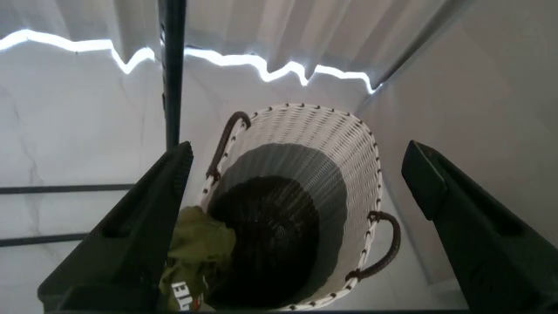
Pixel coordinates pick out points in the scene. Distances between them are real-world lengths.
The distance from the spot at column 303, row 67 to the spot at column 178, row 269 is 44.1 inches.
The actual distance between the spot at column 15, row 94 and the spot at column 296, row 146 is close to 36.2 inches.
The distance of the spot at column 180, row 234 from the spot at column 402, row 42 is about 51.5 inches.
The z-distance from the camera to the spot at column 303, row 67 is 51.6 inches.
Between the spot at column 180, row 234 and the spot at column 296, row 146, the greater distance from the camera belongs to the spot at column 296, row 146.
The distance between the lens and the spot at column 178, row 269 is 14.9 inches.
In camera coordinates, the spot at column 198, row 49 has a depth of 46.1 inches.
